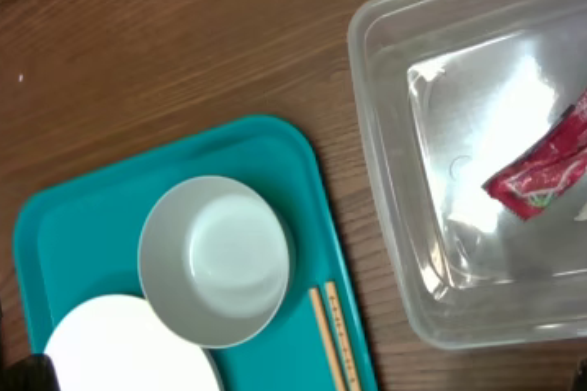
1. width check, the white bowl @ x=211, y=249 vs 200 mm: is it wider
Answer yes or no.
no
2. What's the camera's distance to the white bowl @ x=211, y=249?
Close to 418 mm.
